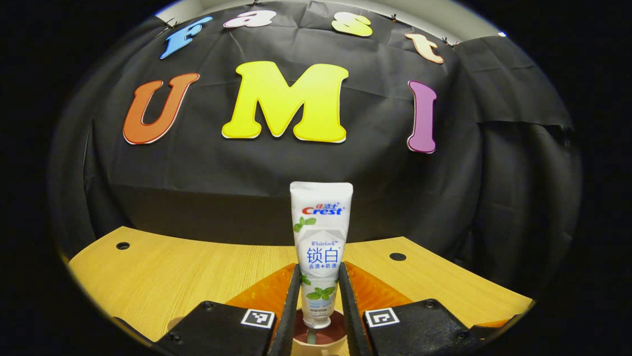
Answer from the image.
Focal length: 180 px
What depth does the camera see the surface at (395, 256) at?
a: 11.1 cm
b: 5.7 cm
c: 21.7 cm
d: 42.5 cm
d
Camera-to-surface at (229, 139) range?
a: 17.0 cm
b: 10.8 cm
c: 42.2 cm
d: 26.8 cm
c
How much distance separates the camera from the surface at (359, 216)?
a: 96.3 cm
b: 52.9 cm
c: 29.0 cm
b
